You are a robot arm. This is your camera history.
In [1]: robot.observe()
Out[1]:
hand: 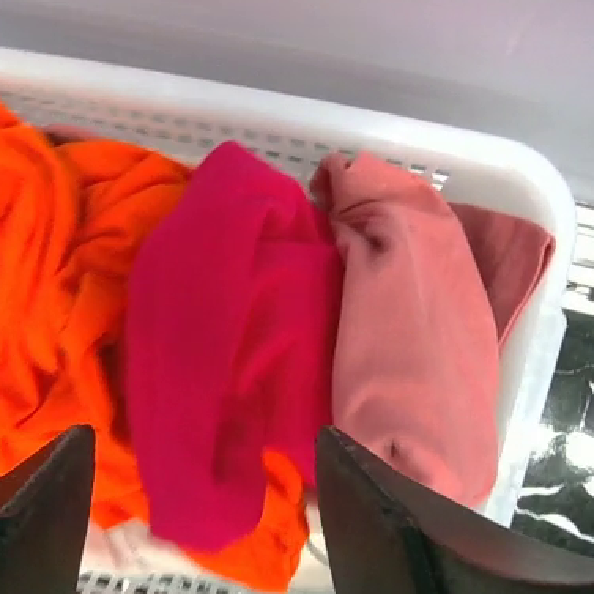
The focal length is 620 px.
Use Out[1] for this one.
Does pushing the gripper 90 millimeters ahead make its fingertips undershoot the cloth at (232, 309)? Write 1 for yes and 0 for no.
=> 0
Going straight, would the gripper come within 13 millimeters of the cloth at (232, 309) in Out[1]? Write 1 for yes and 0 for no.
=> 0
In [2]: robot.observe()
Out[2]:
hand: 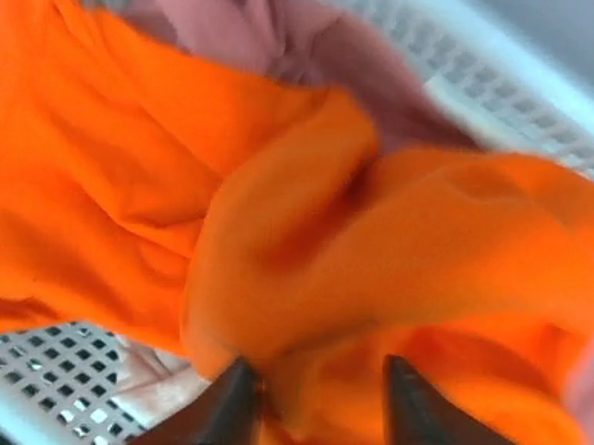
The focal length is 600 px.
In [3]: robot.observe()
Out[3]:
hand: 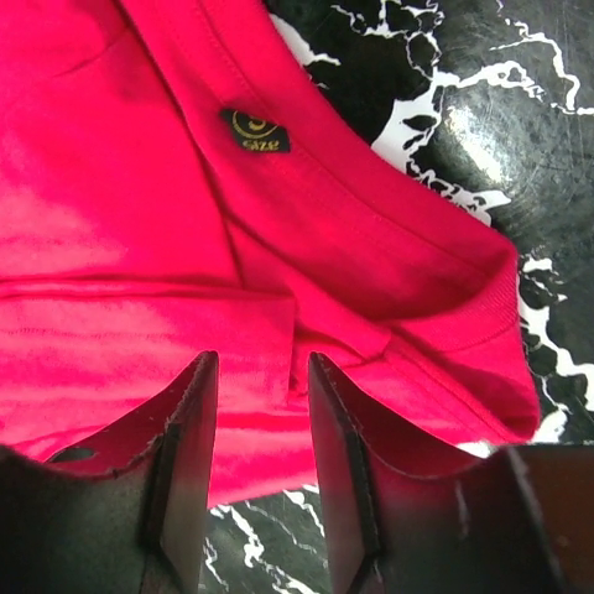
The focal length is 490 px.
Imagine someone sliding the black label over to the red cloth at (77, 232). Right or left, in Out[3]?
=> left
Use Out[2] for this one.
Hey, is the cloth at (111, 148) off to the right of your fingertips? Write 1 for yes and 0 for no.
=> 0
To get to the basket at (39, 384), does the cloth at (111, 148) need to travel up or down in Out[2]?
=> down
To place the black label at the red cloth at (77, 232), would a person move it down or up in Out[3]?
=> down
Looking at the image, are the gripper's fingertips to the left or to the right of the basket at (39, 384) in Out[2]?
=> right
